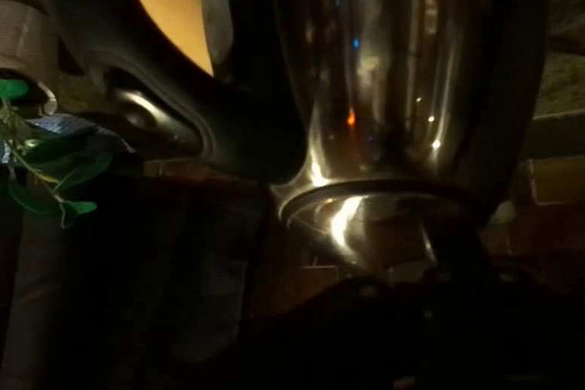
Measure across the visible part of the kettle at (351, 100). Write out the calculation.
True size ≈ 16.0 cm
Opposite edges: (107, 100), (534, 100)
Apparent size = 534 - 107 = 427 px
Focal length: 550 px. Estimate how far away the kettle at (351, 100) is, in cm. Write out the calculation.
Depth = focal length × true size / apparent size = 550 × 16.0 / 427 = 20.6 cm
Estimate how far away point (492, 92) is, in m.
0.212
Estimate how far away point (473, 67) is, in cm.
21.0
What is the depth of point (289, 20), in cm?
20.4
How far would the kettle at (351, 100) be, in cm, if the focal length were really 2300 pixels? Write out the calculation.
Depth = focal length × true size / apparent size = 2300 × 16.0 / 427 = 86.2 cm
